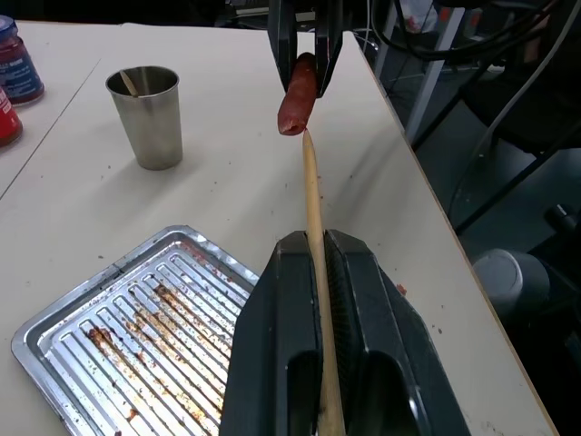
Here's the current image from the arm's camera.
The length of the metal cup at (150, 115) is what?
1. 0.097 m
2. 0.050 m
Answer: 1.
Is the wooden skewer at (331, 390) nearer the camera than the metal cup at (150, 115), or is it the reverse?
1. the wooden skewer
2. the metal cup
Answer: 1.
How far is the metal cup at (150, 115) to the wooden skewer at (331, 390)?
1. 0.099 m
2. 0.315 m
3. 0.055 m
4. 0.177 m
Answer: 2.
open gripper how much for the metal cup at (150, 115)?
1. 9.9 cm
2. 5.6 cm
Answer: 2.
